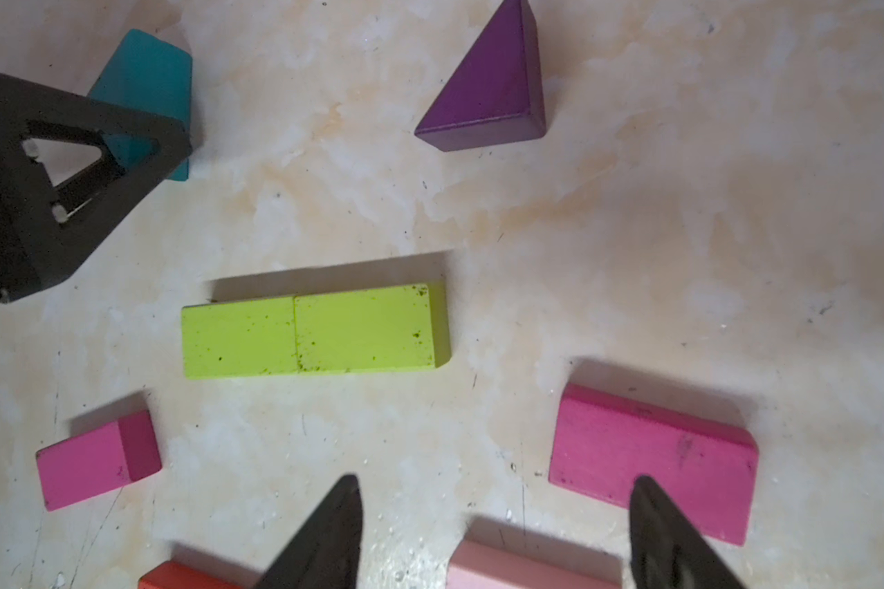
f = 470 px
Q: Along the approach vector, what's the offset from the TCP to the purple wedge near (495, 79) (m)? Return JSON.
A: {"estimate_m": 0.09}
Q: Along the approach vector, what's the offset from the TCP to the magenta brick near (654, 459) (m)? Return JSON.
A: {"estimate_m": 0.04}
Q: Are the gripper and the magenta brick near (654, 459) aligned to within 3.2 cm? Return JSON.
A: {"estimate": false}
